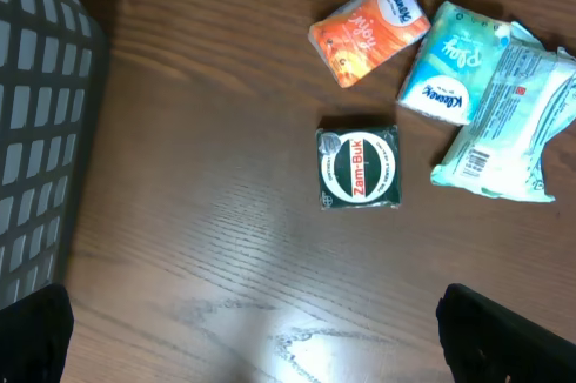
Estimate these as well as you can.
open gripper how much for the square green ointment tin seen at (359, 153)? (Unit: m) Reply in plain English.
The physical width of the square green ointment tin seen at (359, 153) comes out to 0.06 meters.

